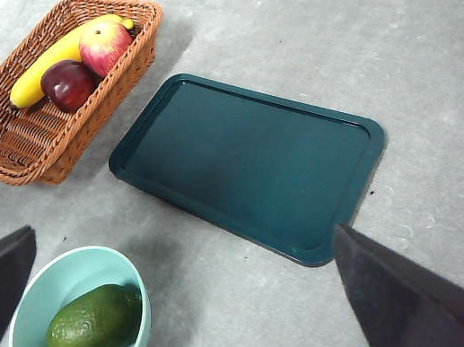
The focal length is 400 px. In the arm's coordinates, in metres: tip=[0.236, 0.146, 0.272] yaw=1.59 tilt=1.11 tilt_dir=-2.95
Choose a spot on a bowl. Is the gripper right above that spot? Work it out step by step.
Bowl: at (50, 289)
Going straight down, the gripper lands: below the picture
Offset right in the picture ≈ -0.194 m
Offset up in the picture ≈ 0.078 m
Picture right, in the arm's axes = (cos(yaw), sin(yaw)) = (cos(1.59), sin(1.59)) = (-0.019, 1.000)
Picture up, in the arm's axes = (-sin(yaw), cos(yaw)) = (-1.000, -0.019)
Move = offset right · picture right + offset up · picture up = -0.194 · (-0.019, 1.000) + 0.078 · (-1.000, -0.019) = (-0.074, -0.195) m
Goal = tip + move = (0.236, 0.146) + (-0.074, -0.195) = (0.162, -0.049) m
Distance to move = √((-0.074)² + (-0.195)²) = 0.209 m
Lined up (within 0.02 m)? 0.209 ≥ 0.02, so no
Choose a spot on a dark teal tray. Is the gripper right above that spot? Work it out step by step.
Dark teal tray: at (249, 165)
Going straight down, the gripper lands: below the picture
Offset right in the picture ≈ -0.010 m
Offset up in the picture ≈ 0.198 m
Picture right, in the arm's axes = (cos(yaw), sin(yaw)) = (cos(1.59), sin(1.59)) = (-0.019, 1.000)
Picture up, in the arm's axes = (-sin(yaw), cos(yaw)) = (-1.000, -0.019)
Move = offset right · picture right + offset up · picture up = -0.010 · (-0.019, 1.000) + 0.198 · (-1.000, -0.019) = (-0.198, -0.014) m
Goal = tip + move = (0.236, 0.146) + (-0.198, -0.014) = (0.038, 0.132) m
Distance to move = √((-0.198)² + (-0.014)²) = 0.198 m
Lined up (within 0.02 m)? 0.198 ≥ 0.02, so no
